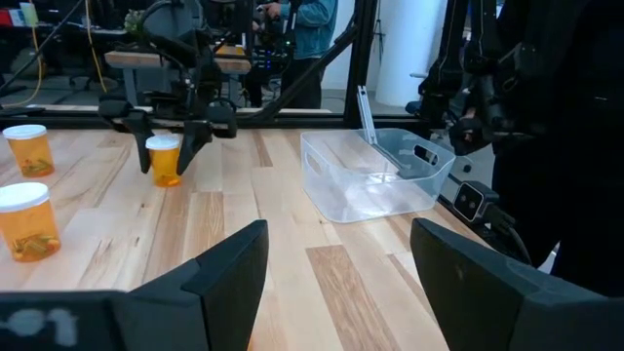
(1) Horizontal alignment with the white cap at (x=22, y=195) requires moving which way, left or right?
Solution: left
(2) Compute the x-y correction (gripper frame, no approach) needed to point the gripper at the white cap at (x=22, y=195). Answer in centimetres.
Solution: left: 28.6; down: 6.0
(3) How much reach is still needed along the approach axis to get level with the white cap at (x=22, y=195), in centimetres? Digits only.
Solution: 17.4
